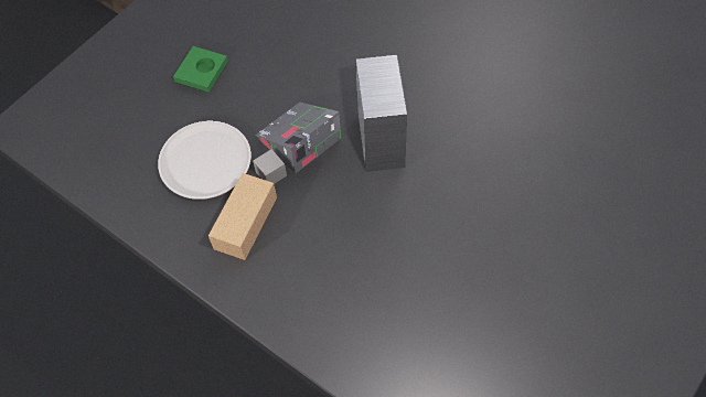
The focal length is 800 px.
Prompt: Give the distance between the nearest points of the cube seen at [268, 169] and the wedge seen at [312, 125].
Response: about 0.8cm

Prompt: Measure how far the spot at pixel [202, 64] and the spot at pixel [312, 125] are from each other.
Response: about 24.7cm

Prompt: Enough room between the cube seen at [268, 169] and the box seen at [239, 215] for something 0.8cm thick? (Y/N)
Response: Y

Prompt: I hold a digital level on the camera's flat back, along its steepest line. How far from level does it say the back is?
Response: about 31 deg

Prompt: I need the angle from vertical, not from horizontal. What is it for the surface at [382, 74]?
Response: about 90 deg

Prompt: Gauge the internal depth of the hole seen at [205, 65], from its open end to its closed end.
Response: about 1.0cm

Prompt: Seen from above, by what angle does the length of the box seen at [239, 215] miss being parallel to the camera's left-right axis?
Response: about 69 deg

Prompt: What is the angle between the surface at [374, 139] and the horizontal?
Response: about 90 deg

